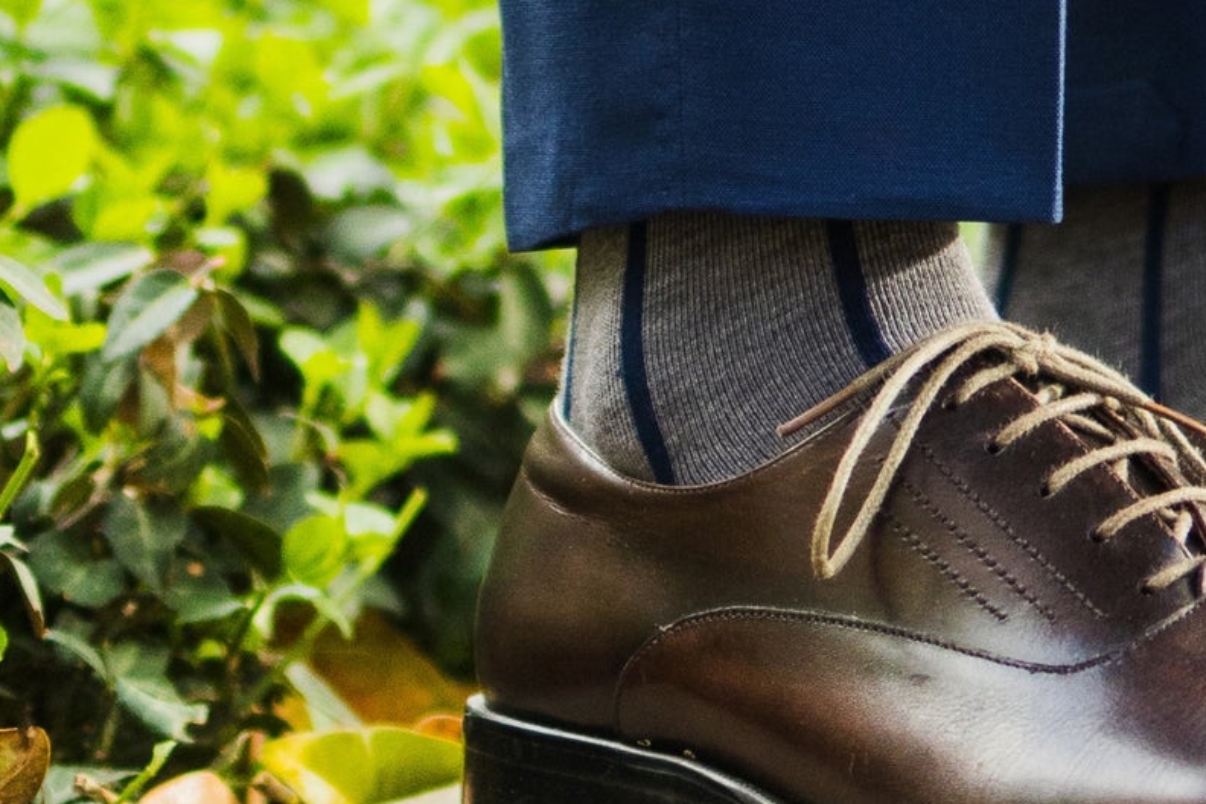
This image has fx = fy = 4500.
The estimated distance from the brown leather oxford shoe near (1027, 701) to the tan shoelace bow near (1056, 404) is 7.3 cm.
